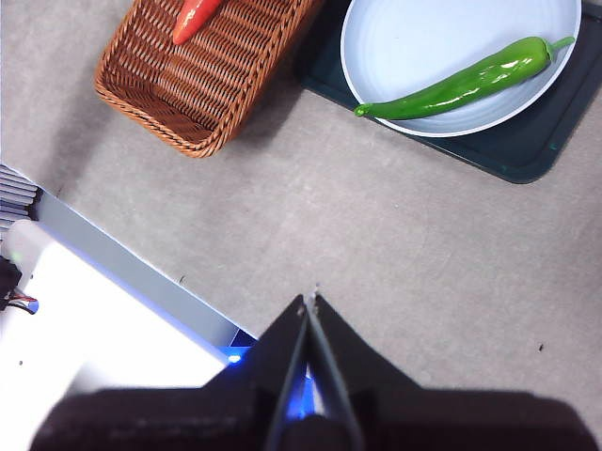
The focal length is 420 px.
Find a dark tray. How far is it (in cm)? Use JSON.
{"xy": [527, 141], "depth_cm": 36.1}
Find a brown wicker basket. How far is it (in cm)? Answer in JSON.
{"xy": [208, 85], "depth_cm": 47.2}
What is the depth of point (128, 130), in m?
0.52
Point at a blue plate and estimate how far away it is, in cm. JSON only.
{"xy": [404, 38], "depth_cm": 41.0}
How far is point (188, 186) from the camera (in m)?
0.47
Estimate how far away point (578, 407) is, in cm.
32.3
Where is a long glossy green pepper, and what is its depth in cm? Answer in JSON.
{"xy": [461, 85], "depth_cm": 36.3}
